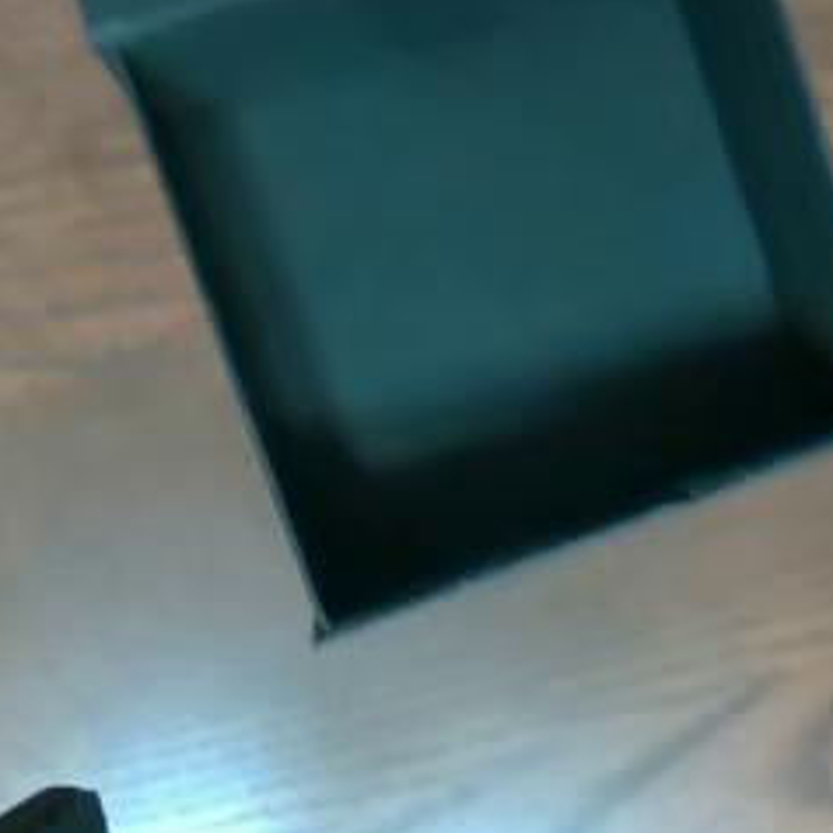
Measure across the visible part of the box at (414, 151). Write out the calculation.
Actual size ≈ 21.1 cm
Opposite edges: (180, 225), (787, 34)
Size in the image = √((787 - 180)² + (225 - 34)²) = 636 px
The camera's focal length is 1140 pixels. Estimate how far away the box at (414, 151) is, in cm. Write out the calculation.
Depth = focal length × actual size / size in the image = 1140 × 21.1 / 636 = 37.8 cm
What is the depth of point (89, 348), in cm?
39.3
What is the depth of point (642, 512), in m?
0.35
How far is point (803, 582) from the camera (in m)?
0.43
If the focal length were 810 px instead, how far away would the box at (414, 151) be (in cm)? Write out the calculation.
Depth = focal length × actual size / size in the image = 810 × 21.1 / 636 = 26.9 cm
